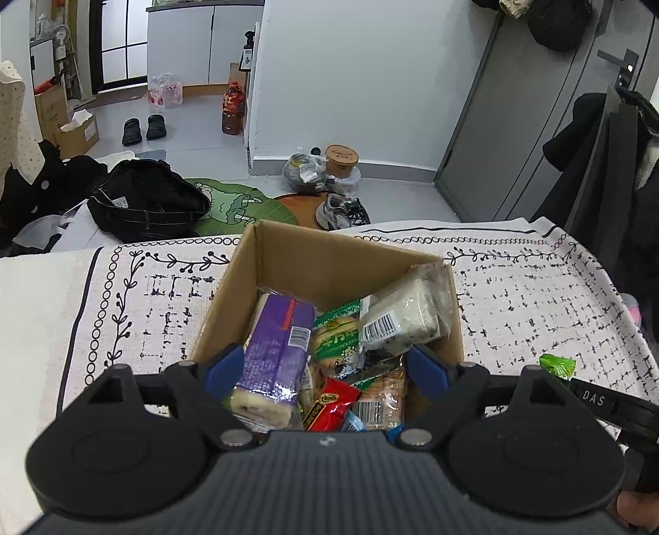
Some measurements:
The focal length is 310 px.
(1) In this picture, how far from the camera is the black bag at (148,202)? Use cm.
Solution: 76.2
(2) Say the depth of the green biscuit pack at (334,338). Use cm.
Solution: 23.1
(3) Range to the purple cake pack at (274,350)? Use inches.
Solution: 7.8
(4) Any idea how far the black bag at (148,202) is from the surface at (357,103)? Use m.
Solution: 0.875
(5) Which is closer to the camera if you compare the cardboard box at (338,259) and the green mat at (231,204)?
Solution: cardboard box
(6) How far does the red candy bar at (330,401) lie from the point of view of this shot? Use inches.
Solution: 7.2
